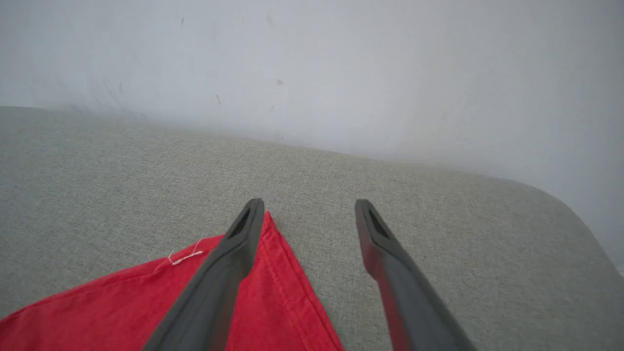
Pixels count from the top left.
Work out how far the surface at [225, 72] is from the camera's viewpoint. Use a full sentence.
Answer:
The camera sees the surface at [225, 72] at a depth of 16.3 inches.
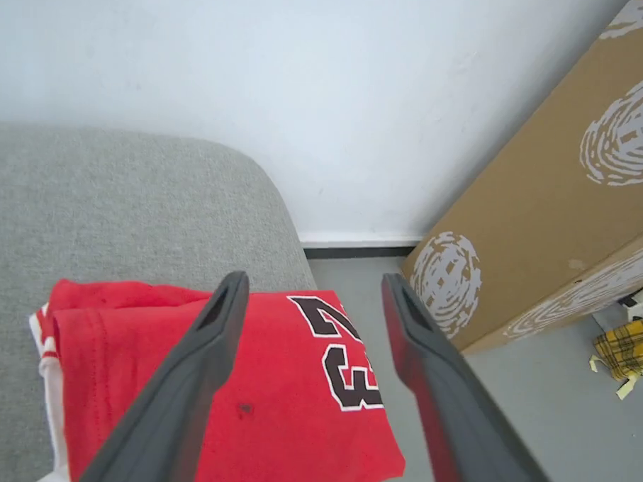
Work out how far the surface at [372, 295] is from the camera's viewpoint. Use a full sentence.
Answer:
The camera sees the surface at [372, 295] at a depth of 30.9 inches.
